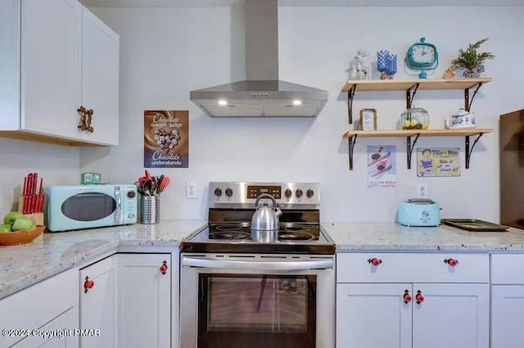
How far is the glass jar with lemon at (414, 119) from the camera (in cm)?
204.1
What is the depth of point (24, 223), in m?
1.466
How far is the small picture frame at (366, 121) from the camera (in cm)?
213.7
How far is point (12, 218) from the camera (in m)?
1.481
